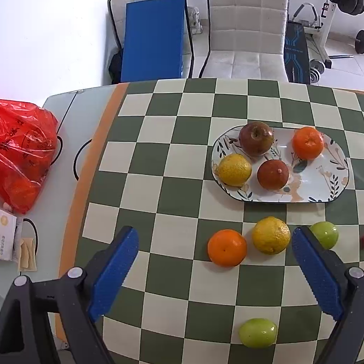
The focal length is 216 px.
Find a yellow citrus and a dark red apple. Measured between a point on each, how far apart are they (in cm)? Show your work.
Yellow citrus: at (235, 170), depth ≈ 34.1 cm
Dark red apple: at (256, 138), depth ≈ 36.1 cm
Offset in the image plane ≈ 6.6 cm
Depth offset = 36.1 − 34.1 = 2.0 cm
Distance = √(offset in the image plane² + depth offset²) = √(6.6² + 2.0²) = 6.9 cm
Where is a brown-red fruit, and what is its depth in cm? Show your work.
Pixel: (273, 174)
Edges: (257, 175), (289, 175)
Apparent span = 289 − 257 = 32 px
Real span ≈ 5.4 cm
Depth = focal length × real span ÷ apparent span = 216 × 5.4 ÷ 32 = 36.5 cm
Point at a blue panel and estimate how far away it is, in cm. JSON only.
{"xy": [152, 37], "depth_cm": 81.7}
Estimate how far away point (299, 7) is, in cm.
145.8
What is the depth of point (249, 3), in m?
0.79
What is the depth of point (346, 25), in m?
1.59
